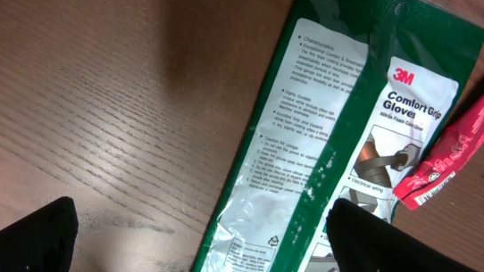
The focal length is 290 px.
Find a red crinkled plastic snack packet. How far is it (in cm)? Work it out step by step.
Location: (457, 146)
Endpoints: (436, 143), (462, 166)
Apparent span = √((462 − 436)² + (166 − 143)²) = 35 px
Physical span ≈ 2.4 cm
Distance from the camera = focal length × physical span / apparent span = 290 × 2.4 / 35 = 19.9 cm
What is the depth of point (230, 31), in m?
0.190
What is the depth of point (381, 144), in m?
0.198
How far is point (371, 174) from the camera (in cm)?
20.2
